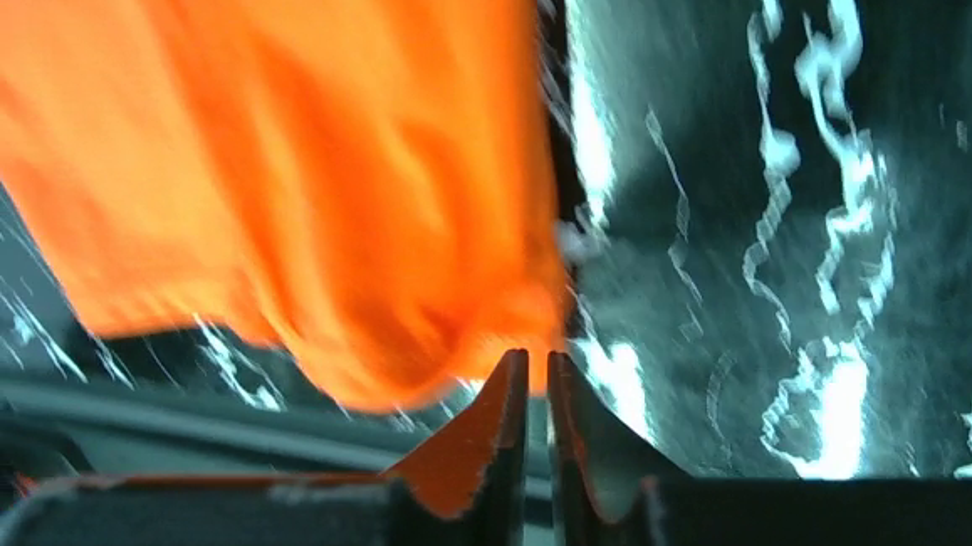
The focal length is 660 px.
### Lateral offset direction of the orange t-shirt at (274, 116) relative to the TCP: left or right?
left

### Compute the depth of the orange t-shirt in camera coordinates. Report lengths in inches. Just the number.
6.8

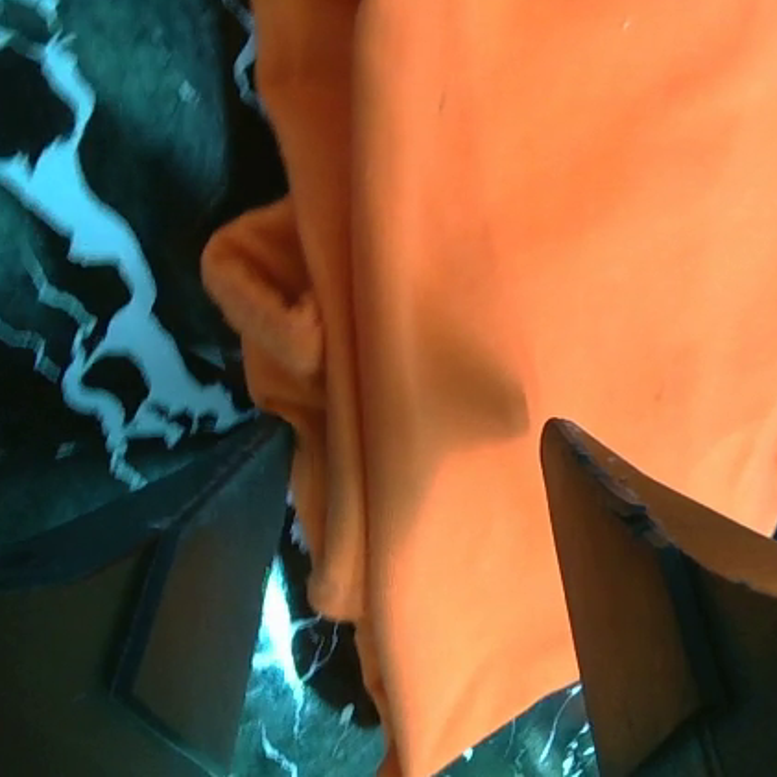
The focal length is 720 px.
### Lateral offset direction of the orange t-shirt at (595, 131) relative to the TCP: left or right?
right

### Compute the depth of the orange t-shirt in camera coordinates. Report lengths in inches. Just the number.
5.7

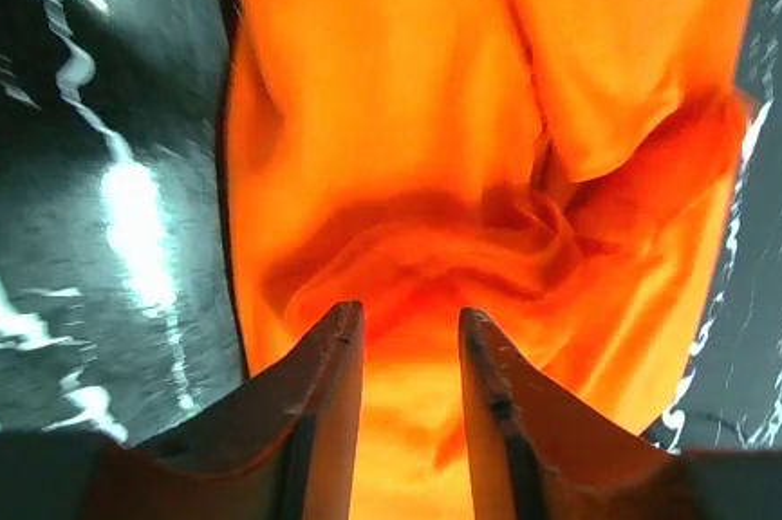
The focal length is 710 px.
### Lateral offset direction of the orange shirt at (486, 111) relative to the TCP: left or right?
right

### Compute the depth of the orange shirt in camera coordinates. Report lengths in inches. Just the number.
8.3

